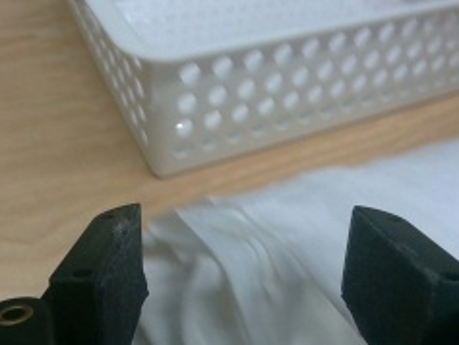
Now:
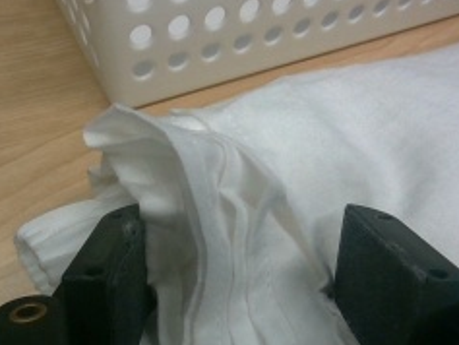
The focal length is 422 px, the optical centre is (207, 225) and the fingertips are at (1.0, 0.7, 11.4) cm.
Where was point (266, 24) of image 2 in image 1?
[278, 115]
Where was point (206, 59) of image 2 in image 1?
[231, 141]
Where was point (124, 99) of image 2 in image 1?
[165, 170]
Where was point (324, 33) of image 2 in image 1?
[323, 119]
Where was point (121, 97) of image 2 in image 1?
[162, 169]
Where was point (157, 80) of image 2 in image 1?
[193, 157]
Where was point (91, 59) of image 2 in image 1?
[139, 136]
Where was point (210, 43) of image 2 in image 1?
[235, 130]
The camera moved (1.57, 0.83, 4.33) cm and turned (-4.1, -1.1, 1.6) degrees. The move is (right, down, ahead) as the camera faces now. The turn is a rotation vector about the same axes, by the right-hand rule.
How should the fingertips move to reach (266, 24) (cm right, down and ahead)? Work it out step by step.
Same point in image 1: (278, 115)
Lens distortion: small
With the camera's turn undone = (278, 115) rotated by (4.1, 1.1, -1.6) degrees = (284, 80)
Parallax in y = 80 - 24 = 56 px
Pixels from centre = 80 - 225 = -145 px
Depth = (focal length * move down - pixels from centre * move ahead) / parallax = (422 * 0.83 - (-145) * 4.33) / 56 = (350.26 - (-627.85)) / 56 = 978.11 / 56 = 17.5 cm
Right of the camera = (x - centre x) * depth / focal length = (266 - 207) * 17.5 / 422 = 2.4 cm
Down from the camera = (y - centre y) * depth / focal length = (24 - 225) * 17.5 / 422 = -8.3 cm
Offset = (right, down, depth) - fingertips = (2.4, -8.3, 17.5) - (1.0, 0.7, 11.4) = (1.4, -9.0, 6.1) cm
Is that point where the fingertips would close? no
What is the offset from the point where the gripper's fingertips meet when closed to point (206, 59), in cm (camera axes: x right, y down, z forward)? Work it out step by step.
Same point in image 1: (231, 141)
Lens distortion: small
With the camera's turn undone = (231, 141) rotated by (4.1, 1.1, -1.6) degrees = (237, 108)
Parallax in y = 108 - 59 = 49 px
Pixels from centre = 108 - 225 = -117 px
Depth = (focal length * move down - pixels from centre * move ahead) / parallax = (422 * 0.83 - (-117) * 4.33) / 49 = (350.26 - (-506.61)) / 49 = 856.87 / 49 = 17.5 cm
Right of the camera = (x - centre x) * depth / focal length = (206 - 207) * 17.5 / 422 = 0.0 cm
Down from the camera = (y - centre y) * depth / focal length = (59 - 225) * 17.5 / 422 = -6.9 cm
Offset = (right, down, depth) - fingertips = (0.0, -6.9, 17.5) - (1.0, 0.7, 11.4) = (-1.0, -7.6, 6.1) cm
Is that point where the fingertips would close? no
